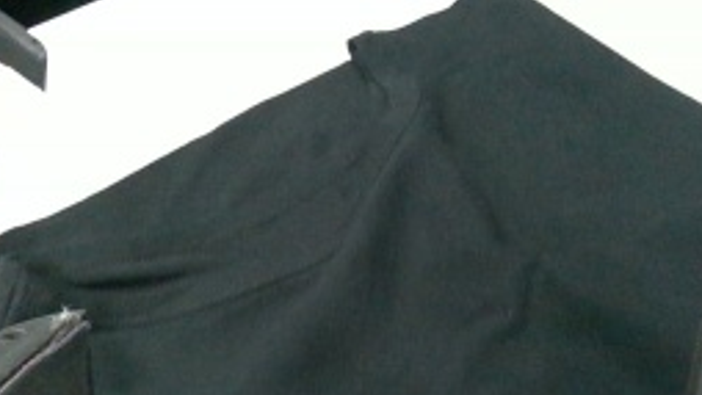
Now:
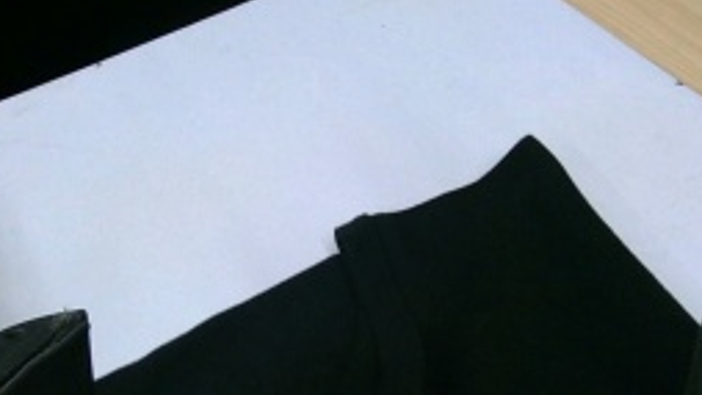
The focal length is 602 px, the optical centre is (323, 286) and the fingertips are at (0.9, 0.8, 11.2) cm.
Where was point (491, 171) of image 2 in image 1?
out of view
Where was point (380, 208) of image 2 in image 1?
[380, 26]
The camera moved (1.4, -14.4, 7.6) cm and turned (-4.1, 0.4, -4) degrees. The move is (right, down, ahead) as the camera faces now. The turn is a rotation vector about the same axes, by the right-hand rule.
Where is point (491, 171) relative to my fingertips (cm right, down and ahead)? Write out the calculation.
Match in image 1: out of view, so can't triangulate
Estimated depth ≈ 27.6 cm
Right of the camera = (x - centre x) × depth / focal length = (491 - 323) × 27.6 / 602 = 7.7 cm
Down from the camera = (y - centre y) × depth / focal length = (171 - 286) × 27.6 / 602 = -5.3 cm
Offset = (right, down, depth) - fingertips = (7.7, -5.3, 27.6) - (0.9, 0.8, 11.2) = (6.8, -6.1, 16.4) cm
Between the fingers? no
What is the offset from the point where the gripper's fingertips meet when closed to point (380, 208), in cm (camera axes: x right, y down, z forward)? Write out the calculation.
Match in image 1: (380, 26)
Lens distortion: small
Without the rotation = (380, 26) rotated by (4.1, -0.4, 4) degrees = (398, -22)
Disparity in y = -22 - 208 = -230 px
Pixels from centre = -22 - 286 = -308 px
Depth = (focal length × move down - pixels from centre × move ahead) / disparity = (602 × (-14.4) - (-308) × 7.6) / (-230) = (-8668.8 - (-2340.8)) / (-230) = -6328 / (-230) = 27.5 cm
Right of the camera = (x - centre x) × depth / focal length = (380 - 323) × 27.5 / 602 = 2.6 cm
Down from the camera = (y - centre y) × depth / focal length = (208 - 286) × 27.5 / 602 = -3.6 cm
Offset = (right, down, depth) - fingertips = (2.6, -3.6, 27.5) - (0.9, 0.8, 11.2) = (1.7, -4.4, 16.3) cm
Between the fingers? no
